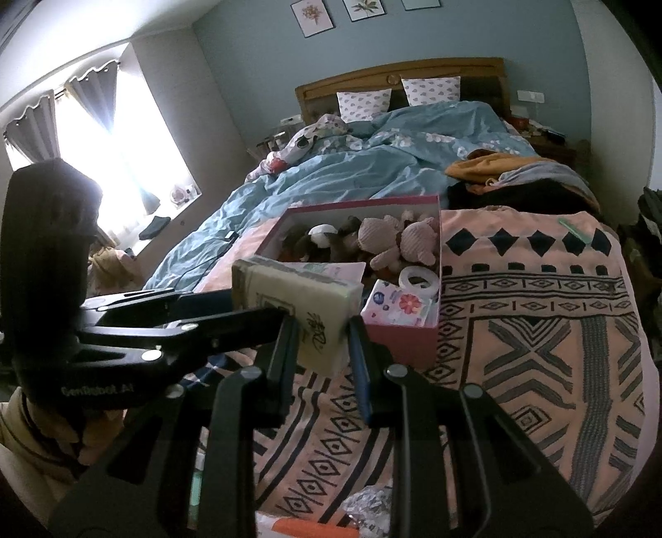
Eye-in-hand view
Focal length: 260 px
Find the distance between the spot at pixel (250, 69) and the spot at pixel (291, 63). In mm, please.
Answer: About 494mm.
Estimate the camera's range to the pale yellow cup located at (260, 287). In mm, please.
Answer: I don't see a pale yellow cup.
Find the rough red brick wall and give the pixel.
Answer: I can't see the rough red brick wall here.
How far is the rumpled blue duvet located at (372, 166) from where the picture was taken? In mm, please.
Answer: About 948mm.
Give the pixel coordinates of the open pink box.
Answer: (406, 335)
Quick one: the spot at pixel (519, 306) or the pack located at (298, 302), which is farther out from the camera?
Answer: The spot at pixel (519, 306).
